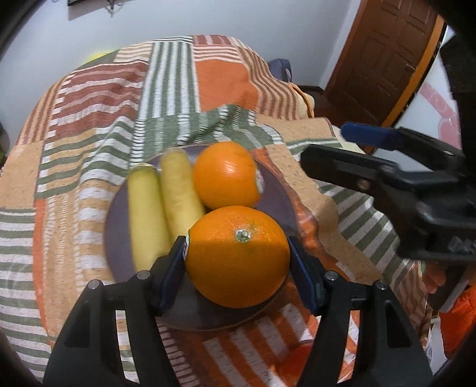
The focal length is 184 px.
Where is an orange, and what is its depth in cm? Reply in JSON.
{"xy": [226, 176], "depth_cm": 14.0}
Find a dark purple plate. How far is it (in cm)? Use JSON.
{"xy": [275, 190], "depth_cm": 18.9}
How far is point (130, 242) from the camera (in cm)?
14.3
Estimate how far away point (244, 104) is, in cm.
29.6
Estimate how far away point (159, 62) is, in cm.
30.0
